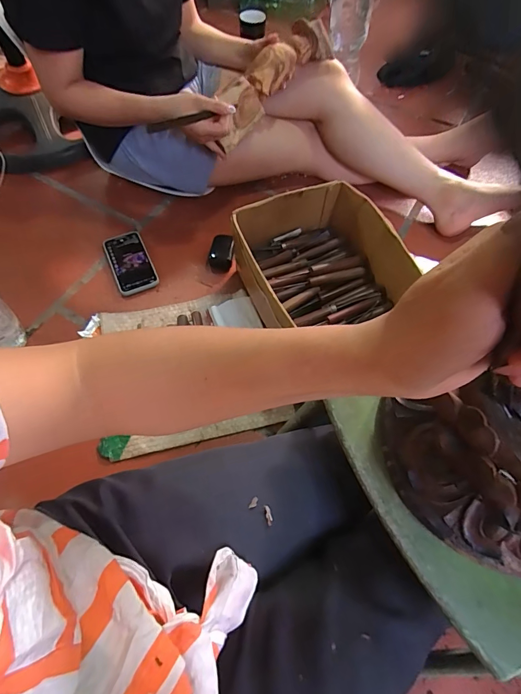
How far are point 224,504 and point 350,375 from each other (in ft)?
0.757

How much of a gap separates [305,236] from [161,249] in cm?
30.7

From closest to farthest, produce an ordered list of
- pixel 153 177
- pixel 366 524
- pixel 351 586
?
pixel 351 586
pixel 366 524
pixel 153 177

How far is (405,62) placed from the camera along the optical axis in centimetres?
105.2

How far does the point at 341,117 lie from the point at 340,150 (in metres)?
0.070

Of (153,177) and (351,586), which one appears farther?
(153,177)

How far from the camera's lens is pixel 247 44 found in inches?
30.91

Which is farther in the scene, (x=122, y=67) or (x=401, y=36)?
(x=401, y=36)

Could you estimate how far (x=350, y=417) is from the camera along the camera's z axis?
37.3 cm

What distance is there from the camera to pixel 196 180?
83.3 cm

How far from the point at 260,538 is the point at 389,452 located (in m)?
0.145

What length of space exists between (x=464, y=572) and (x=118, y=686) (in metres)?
0.264

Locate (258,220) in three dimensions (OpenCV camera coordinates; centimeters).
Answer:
(-0.4, -22.4, 67.6)

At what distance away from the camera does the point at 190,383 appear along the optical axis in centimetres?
23.1

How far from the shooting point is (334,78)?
76.0 cm

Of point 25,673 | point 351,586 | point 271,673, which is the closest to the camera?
point 25,673

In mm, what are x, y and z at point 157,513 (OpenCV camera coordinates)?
(-91, 148, 339)

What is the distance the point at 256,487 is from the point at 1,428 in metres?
0.237

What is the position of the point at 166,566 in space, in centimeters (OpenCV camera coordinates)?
(-7.9, 18.4, 32.0)

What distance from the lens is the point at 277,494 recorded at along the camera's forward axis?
0.383 meters

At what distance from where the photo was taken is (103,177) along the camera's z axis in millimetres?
877

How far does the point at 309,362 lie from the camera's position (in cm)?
20.0

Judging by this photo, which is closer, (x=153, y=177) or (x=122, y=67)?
(x=122, y=67)
